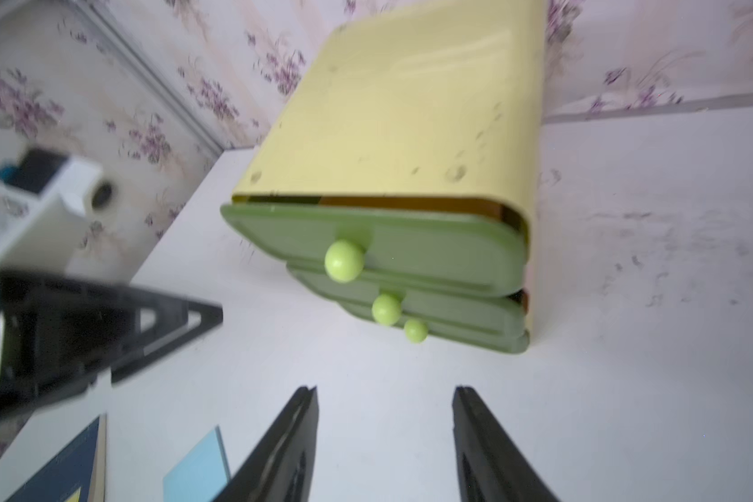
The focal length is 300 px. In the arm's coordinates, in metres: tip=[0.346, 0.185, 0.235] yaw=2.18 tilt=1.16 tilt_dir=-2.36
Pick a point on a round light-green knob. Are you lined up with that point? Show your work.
Round light-green knob: pixel (344, 257)
Where the gripper would land if it went straight down: (474, 457)
Error right in the image ~ -0.036 m
Error up in the image ~ 0.080 m
Image right, in the arm's axes = (cos(yaw), sin(yaw)) = (cos(2.18), sin(2.18)) = (-0.572, 0.820)
Image up, in the arm's axes = (-sin(yaw), cos(yaw)) = (-0.820, -0.572)
Move = error right * image right + error up * image up = -0.036 * (-0.572, 0.820) + 0.080 * (-0.820, -0.572) = (-0.045, -0.075) m
Target = tip + move = (0.346, 0.185) + (-0.045, -0.075) = (0.301, 0.110) m
Distance to move = sqrt((-0.045)**2 + (-0.075)**2) = 0.087 m
Lined up (within 0.02 m)? 0.087 >= 0.02, so no
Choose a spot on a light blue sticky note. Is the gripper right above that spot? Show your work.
Light blue sticky note: pixel (197, 478)
Where the gripper would land if it went straight down: (474, 457)
Error right in the image ~ -0.307 m
Error up in the image ~ -0.015 m
Image right, in the arm's axes = (cos(yaw), sin(yaw)) = (cos(2.18), sin(2.18)) = (-0.572, 0.820)
Image up, in the arm's axes = (-sin(yaw), cos(yaw)) = (-0.820, -0.572)
Move = error right * image right + error up * image up = -0.307 * (-0.572, 0.820) + (-0.015) * (-0.820, -0.572) = (0.188, -0.243) m
Target = tip + move = (0.346, 0.185) + (0.188, -0.243) = (0.534, -0.058) m
Distance to move = sqrt(0.188**2 + (-0.243)**2) = 0.307 m
Lined up (within 0.02 m)? 0.307 >= 0.02, so no
